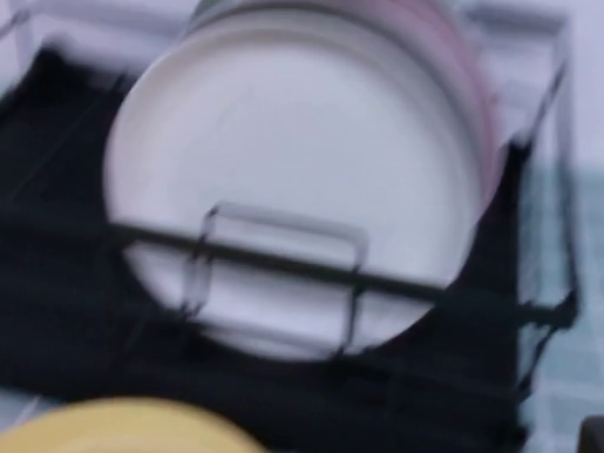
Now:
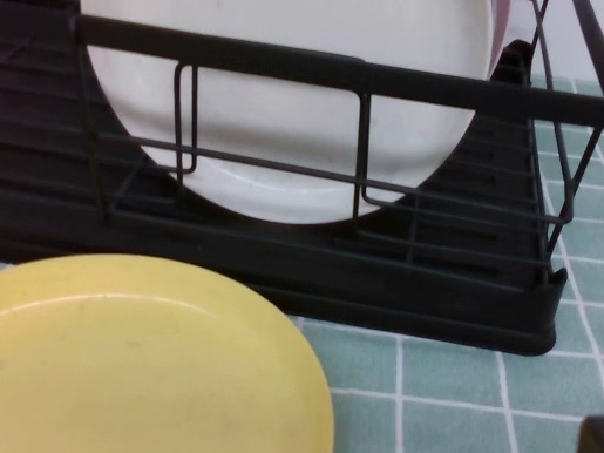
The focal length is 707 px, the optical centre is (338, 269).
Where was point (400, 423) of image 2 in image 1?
out of view
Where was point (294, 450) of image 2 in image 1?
out of view
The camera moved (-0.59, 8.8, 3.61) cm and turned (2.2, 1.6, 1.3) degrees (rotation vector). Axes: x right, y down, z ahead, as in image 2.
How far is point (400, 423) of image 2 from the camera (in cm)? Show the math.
Same point in image 1: out of view, so can't triangulate
Estimated depth ≈ 31.2 cm
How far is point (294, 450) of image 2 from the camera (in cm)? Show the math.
Same point in image 1: out of view, so can't triangulate
Estimated depth ≈ 29.0 cm
